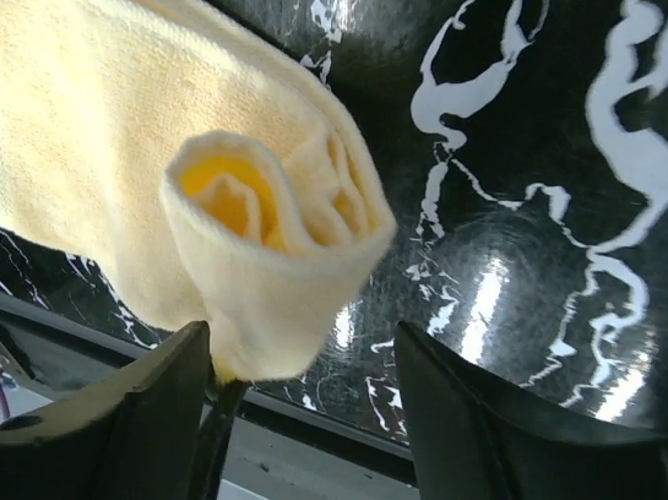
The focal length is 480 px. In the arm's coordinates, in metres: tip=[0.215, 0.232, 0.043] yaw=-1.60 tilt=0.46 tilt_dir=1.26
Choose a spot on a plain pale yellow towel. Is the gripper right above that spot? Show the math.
Plain pale yellow towel: at (96, 77)
Where the gripper would land: (343, 262)
Offset right in the image ≈ -0.074 m
Offset up in the image ≈ 0.062 m
Image right, in the arm's axes = (cos(yaw), sin(yaw)) = (cos(-1.60), sin(-1.60)) = (-0.029, -1.000)
Image up, in the arm's axes = (-sin(yaw), cos(yaw)) = (1.000, -0.029)
Move = offset right × image right + offset up × image up = -0.074 × (-0.029, -1.000) + 0.062 × (1.000, -0.029) = (0.064, 0.072) m
Goal = tip + move = (0.215, 0.232) + (0.064, 0.072) = (0.279, 0.304) m
Length of the move = √(0.064² + 0.072²) = 0.096 m
Lined up (within 0.02 m)? 0.096 ≥ 0.02, so no
